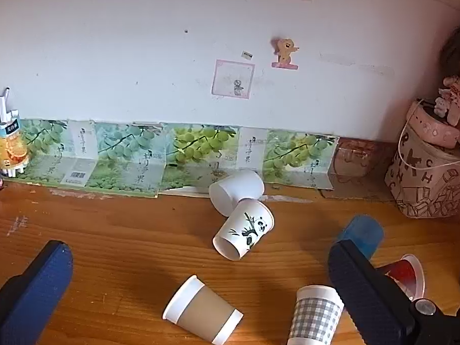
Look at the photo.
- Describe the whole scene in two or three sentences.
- Several cups with different colours and patterns lie on a wooden surface in front of a pale wall. A strip of green leafy printed material runs along the base of the wall, with a bottle at the left and a decorated pink container at the right. Two dark gripper fingers reach in from the lower left and lower right.
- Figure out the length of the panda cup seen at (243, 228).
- 10.3 cm
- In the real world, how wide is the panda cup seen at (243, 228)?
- 5.9 cm
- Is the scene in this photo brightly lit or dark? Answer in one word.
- Bright
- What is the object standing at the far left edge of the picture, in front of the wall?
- A bottle with an orange label
